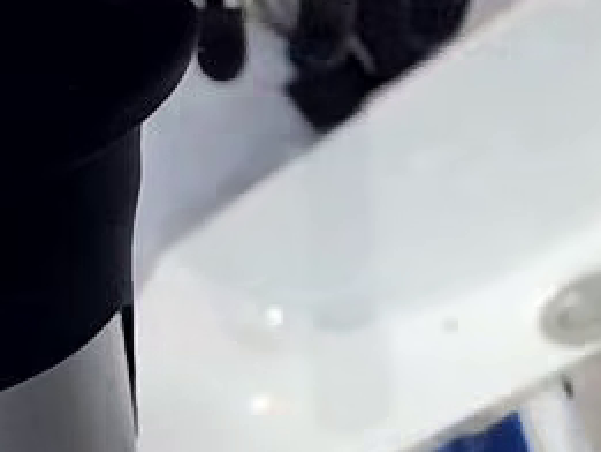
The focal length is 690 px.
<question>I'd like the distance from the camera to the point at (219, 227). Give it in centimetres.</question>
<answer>42.5 cm</answer>
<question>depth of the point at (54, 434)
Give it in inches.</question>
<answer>3.0 in</answer>
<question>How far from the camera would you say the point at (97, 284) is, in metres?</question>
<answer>0.071 m</answer>
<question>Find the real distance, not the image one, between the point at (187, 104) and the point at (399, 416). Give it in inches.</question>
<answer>10.1 in</answer>
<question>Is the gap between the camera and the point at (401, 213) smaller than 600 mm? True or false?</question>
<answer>True</answer>
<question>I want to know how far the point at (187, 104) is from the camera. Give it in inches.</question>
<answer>19.4 in</answer>
